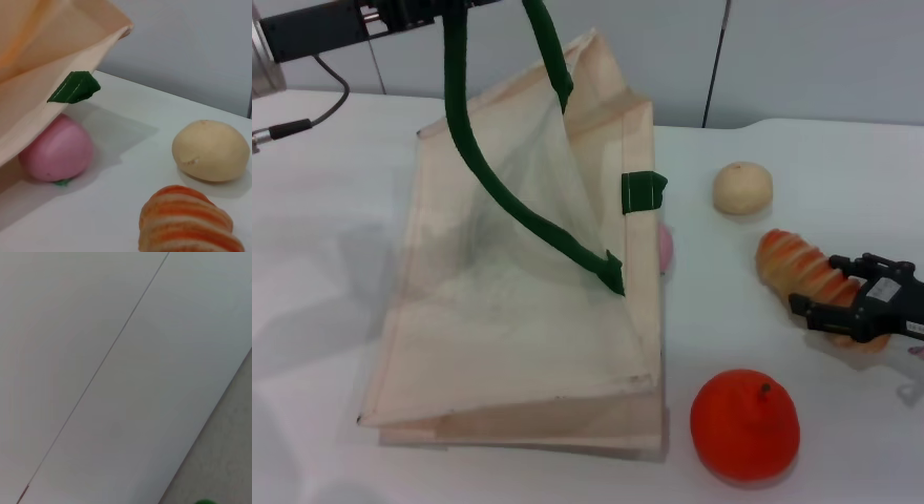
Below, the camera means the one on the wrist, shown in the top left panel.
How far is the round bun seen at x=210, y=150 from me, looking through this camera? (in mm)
Roughly 265 millimeters from the viewpoint.
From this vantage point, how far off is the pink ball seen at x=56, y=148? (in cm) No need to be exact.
The pink ball seen at x=56, y=148 sits about 27 centimeters away.
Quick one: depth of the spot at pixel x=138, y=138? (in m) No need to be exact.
Somewhere near 0.36 meters.
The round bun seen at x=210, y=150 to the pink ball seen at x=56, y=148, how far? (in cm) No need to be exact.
Just about 13 centimeters.
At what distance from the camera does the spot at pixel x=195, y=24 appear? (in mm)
The depth is 430 millimeters.
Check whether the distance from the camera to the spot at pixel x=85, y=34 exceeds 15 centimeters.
yes
